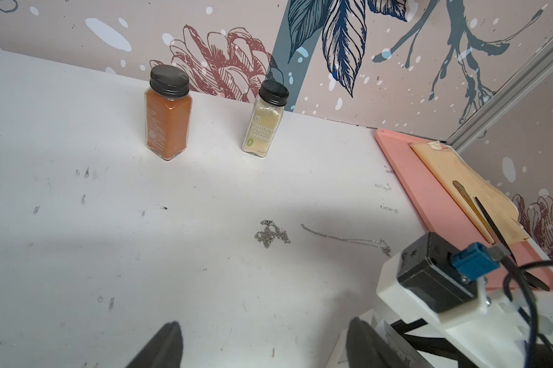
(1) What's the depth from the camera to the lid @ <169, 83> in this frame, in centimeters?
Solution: The camera is 27.4 centimeters from the lid @ <169, 83>.
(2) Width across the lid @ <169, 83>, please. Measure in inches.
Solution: My estimate is 1.6 inches.
